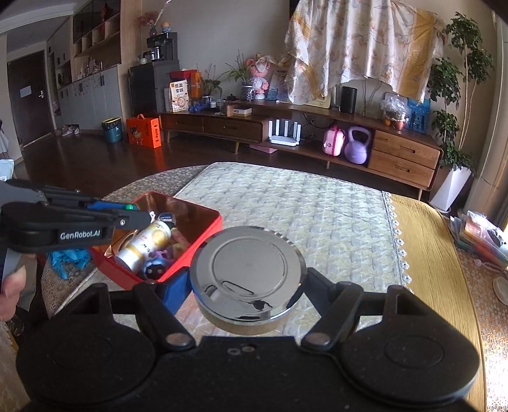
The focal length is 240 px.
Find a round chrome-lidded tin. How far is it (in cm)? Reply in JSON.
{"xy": [248, 266], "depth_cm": 11.6}
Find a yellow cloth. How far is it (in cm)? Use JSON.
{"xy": [432, 254], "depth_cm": 39.5}
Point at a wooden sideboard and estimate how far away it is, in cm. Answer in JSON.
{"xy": [403, 158], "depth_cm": 133.6}
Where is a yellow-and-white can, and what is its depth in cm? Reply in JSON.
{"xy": [144, 246], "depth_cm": 35.0}
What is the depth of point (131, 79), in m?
2.081
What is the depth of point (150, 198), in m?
0.459
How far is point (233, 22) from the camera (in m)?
1.610
